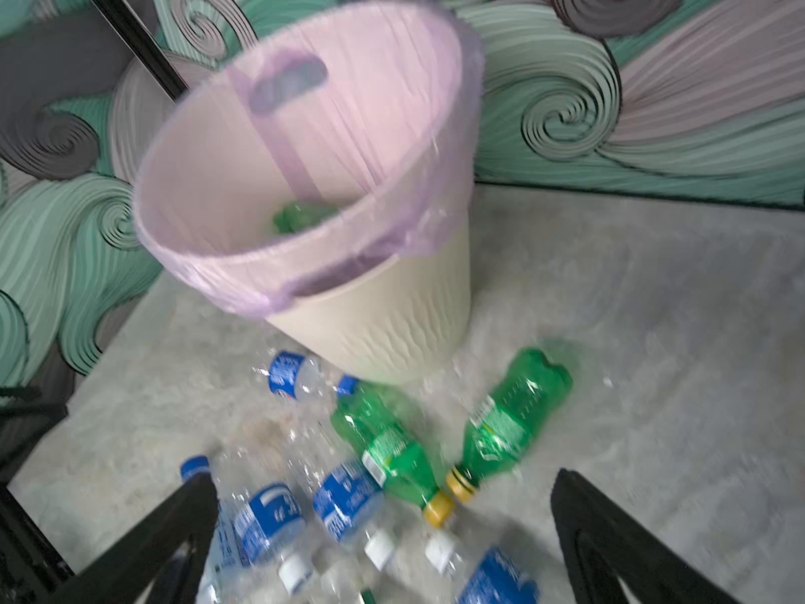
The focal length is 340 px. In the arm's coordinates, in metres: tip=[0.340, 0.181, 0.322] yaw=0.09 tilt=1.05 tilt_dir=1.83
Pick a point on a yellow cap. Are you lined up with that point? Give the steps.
Yellow cap: at (437, 510)
Going straight down, the gripper lands at: (465, 516)
Gap right in the image ≈ -0.022 m
Gap up in the image ≈ 0.004 m
Image right, in the arm's axes = (cos(yaw), sin(yaw)) = (cos(0.09), sin(0.09)) = (0.996, 0.090)
Image up, in the arm's axes = (-sin(yaw), cos(yaw)) = (-0.090, 0.996)
Move = gap right · image right + gap up · image up = -0.022 · (0.996, 0.090) + 0.004 · (-0.090, 0.996) = (-0.022, 0.002) m
Target = tip + move = (0.340, 0.181) + (-0.022, 0.002) = (0.318, 0.183) m
Length of the move = √((-0.022)² + 0.002²) = 0.022 m
Lined up (within 0.02 m)? 0.022 ≥ 0.02, so no
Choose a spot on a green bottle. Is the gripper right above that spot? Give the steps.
Green bottle: at (507, 420)
Going straight down, the gripper lands at: (465, 516)
Gap right in the image ≈ 0.055 m
Gap up in the image ≈ 0.072 m
Image right, in the arm's axes = (cos(yaw), sin(yaw)) = (cos(0.09), sin(0.09)) = (0.996, 0.090)
Image up, in the arm's axes = (-sin(yaw), cos(yaw)) = (-0.090, 0.996)
Move = gap right · image right + gap up · image up = 0.055 · (0.996, 0.090) + 0.072 · (-0.090, 0.996) = (0.048, 0.077) m
Target = tip + move = (0.340, 0.181) + (0.048, 0.077) = (0.388, 0.258) m
Length of the move = √(0.048² + 0.077²) = 0.091 m
Lined up (within 0.02 m)? 0.091 ≥ 0.02, so no
